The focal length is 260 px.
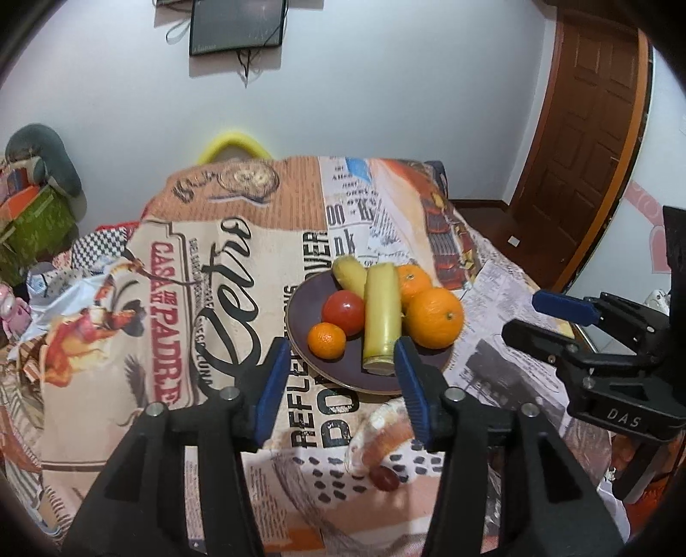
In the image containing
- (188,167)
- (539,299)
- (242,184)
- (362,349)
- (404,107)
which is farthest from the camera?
(404,107)

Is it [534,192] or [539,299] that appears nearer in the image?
[539,299]

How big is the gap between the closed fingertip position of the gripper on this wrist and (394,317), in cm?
13.0

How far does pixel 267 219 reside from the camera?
43.1cm

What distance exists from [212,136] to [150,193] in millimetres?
437

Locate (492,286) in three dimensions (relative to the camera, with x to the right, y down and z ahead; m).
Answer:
(0.237, 0.017, 0.373)

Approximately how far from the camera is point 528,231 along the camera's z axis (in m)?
1.763

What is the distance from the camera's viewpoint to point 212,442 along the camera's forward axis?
0.178 ft

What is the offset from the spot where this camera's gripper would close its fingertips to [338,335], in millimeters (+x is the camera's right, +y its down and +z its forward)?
(-5, 21, 114)

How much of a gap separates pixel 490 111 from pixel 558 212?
89.6 cm

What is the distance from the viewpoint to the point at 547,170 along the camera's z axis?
56.87 inches

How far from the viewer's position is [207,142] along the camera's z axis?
100.1cm

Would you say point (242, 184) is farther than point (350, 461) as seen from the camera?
Yes

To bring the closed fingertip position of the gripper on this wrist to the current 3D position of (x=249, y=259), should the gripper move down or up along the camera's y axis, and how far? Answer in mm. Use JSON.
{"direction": "up", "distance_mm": 58}

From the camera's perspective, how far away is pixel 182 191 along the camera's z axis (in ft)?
1.325

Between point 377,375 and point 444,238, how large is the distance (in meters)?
0.306

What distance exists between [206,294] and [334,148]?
1198 millimetres

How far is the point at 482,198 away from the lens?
6.215 ft

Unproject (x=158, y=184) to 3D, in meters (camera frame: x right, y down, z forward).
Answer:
(-0.922, -0.455, 1.021)

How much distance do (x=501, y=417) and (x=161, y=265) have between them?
401mm

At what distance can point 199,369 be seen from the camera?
22.1cm

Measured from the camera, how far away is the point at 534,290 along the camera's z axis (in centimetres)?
38.7

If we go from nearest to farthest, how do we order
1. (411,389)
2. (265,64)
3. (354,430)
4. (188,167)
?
(411,389)
(354,430)
(265,64)
(188,167)

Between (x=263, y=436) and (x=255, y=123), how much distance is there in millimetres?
1285

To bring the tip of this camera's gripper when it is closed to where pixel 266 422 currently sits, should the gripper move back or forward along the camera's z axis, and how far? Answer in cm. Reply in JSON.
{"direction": "back", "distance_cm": 5.6}

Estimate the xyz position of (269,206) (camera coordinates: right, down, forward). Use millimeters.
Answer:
(-134, -126, 451)

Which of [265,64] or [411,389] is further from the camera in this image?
[265,64]
